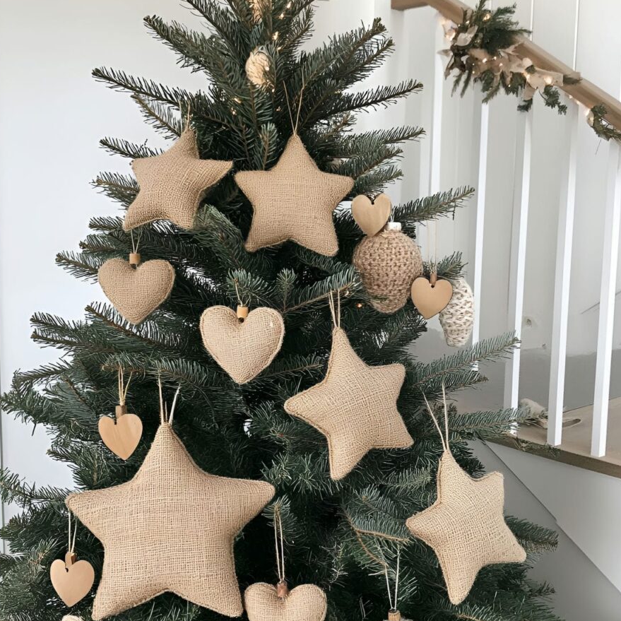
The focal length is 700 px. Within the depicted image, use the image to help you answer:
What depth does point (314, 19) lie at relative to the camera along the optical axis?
1.78 m

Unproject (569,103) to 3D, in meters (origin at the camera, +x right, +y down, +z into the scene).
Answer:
(0.53, -0.43, 1.45)

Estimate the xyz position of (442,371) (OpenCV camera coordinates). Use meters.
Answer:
(0.17, 0.08, 0.88)

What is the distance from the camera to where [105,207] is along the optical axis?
57.2 inches

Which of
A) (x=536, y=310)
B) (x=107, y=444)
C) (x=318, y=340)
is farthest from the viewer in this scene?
(x=536, y=310)

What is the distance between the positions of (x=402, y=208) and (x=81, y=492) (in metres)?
0.52

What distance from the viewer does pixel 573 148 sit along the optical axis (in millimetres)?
1436

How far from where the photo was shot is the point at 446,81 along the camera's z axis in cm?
193

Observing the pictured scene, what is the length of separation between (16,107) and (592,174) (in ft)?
5.76

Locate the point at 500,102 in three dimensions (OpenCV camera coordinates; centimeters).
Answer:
(59, -64, 218)

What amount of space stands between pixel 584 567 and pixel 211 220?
1.20 m

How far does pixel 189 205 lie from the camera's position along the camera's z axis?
2.43ft

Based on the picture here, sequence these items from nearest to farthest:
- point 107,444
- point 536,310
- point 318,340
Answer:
1. point 107,444
2. point 318,340
3. point 536,310

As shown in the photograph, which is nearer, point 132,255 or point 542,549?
point 132,255

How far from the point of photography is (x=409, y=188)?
75.7 inches

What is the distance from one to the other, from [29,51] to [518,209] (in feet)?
4.57

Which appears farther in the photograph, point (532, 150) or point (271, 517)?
point (532, 150)

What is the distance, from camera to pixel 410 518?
2.36 ft

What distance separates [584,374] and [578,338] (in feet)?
0.41

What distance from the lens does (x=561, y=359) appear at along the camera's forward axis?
1.47 meters

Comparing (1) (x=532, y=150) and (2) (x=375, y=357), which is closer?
(2) (x=375, y=357)

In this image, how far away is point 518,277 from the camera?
1.54 metres

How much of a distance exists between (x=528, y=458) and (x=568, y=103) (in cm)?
75
